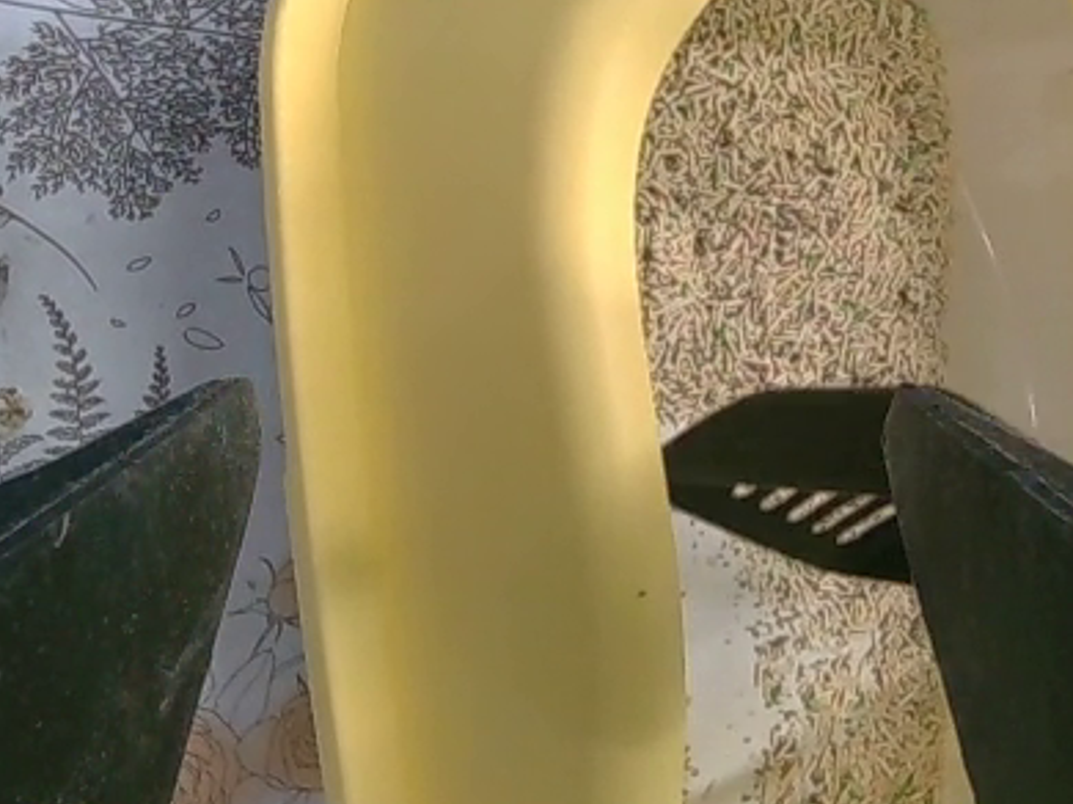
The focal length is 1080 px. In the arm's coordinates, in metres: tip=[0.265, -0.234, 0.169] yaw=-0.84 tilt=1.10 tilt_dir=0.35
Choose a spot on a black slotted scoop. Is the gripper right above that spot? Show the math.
Black slotted scoop: pixel (785, 466)
Spot straight below the gripper: (555, 412)
Gap right in the image ≈ 0.091 m
Gap up in the image ≈ -0.013 m
Image right, in the arm's axes = (cos(yaw), sin(yaw)) = (cos(-0.84), sin(-0.84)) = (0.667, -0.745)
Image up, in the arm's axes = (-sin(yaw), cos(yaw)) = (0.745, 0.667)
Move = gap right × image right + gap up × image up = 0.091 × (0.667, -0.745) + (-0.013) × (0.745, 0.667) = (0.051, -0.076) m
New position = tip + move = (0.265, -0.234) + (0.051, -0.076) = (0.316, -0.310) m
Distance to move = √(0.051² + (-0.076)²) = 0.092 m
Lined up (within 0.02 m)? 0.092 ≥ 0.02, so no
